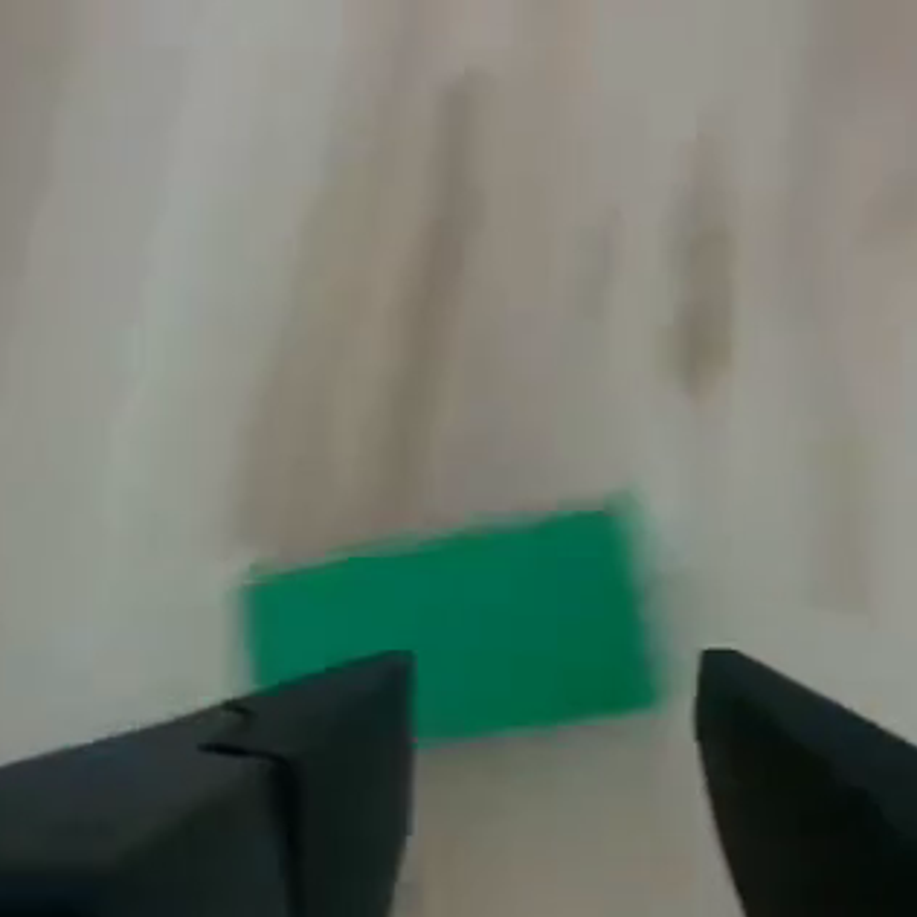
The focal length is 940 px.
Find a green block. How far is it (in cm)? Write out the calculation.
Position in the image: (506, 599)
Edges: (431, 538), (466, 735)
Size in the image = sqrt((466 - 431)^2 + (735 - 538)^2) = 200 px
Physical size: about 2.9 cm
Distance from the camera = focal length * physical size / size in the image = 940 * 2.9 / 200 = 13.6 cm
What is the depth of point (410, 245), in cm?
16.0
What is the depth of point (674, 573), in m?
0.16
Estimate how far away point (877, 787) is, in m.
0.07
